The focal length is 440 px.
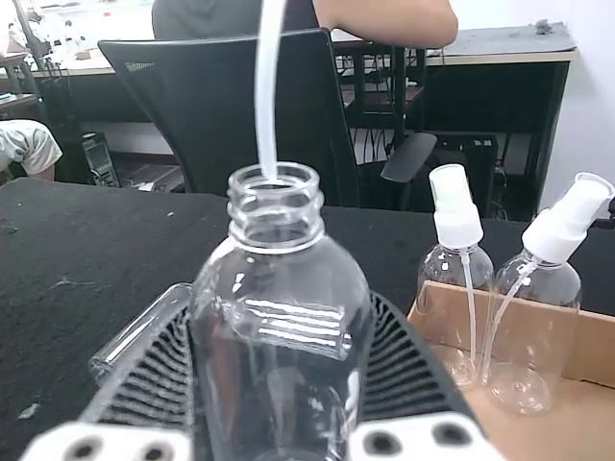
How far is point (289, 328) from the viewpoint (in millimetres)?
99

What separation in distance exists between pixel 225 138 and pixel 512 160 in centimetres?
158.2

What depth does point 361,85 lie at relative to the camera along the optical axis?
144.1cm

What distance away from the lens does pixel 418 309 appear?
0.27 metres

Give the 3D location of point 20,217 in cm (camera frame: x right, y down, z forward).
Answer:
(-35.1, -0.9, 54.8)

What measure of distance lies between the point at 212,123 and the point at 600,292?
59.0 cm

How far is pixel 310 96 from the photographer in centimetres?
66.9

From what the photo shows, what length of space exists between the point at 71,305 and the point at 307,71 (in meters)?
0.45

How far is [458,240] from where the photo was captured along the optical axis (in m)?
0.23

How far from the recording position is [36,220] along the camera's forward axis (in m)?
0.54

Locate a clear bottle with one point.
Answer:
[274,241]

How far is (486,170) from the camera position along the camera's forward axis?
1.80 metres

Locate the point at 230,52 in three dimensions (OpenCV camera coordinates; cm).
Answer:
(-10.4, -25.4, 64.4)

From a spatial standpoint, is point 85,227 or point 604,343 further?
point 85,227

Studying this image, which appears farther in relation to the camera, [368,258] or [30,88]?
[30,88]

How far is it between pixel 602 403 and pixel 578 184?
0.446 feet

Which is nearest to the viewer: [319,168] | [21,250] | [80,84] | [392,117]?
[21,250]

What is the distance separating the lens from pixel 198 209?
50.4 centimetres
